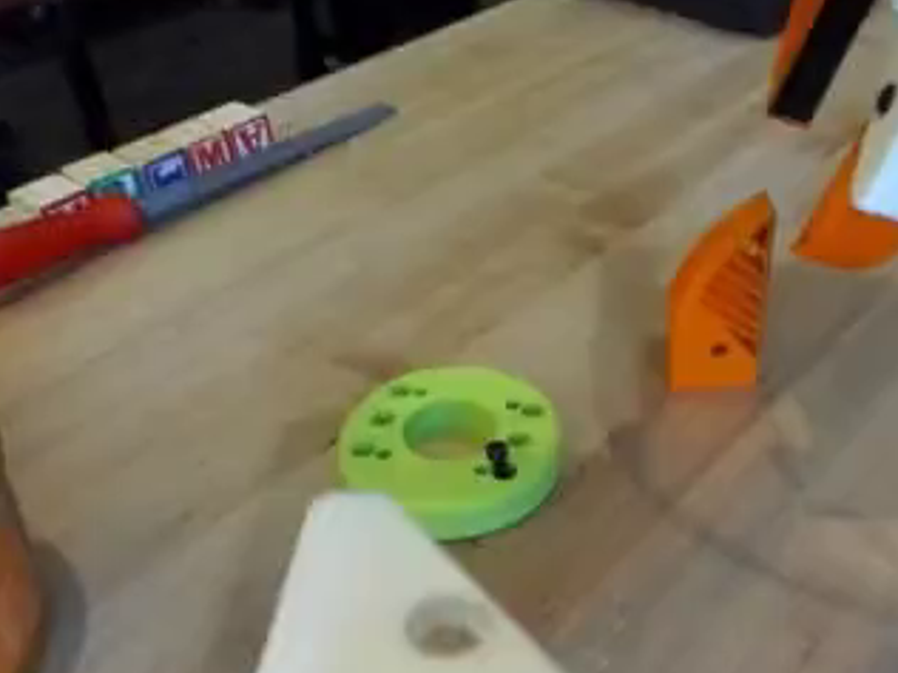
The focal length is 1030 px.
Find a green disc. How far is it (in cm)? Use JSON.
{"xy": [450, 438], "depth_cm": 43.4}
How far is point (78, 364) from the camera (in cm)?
48.9
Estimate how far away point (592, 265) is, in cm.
55.2
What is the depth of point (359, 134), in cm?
68.9
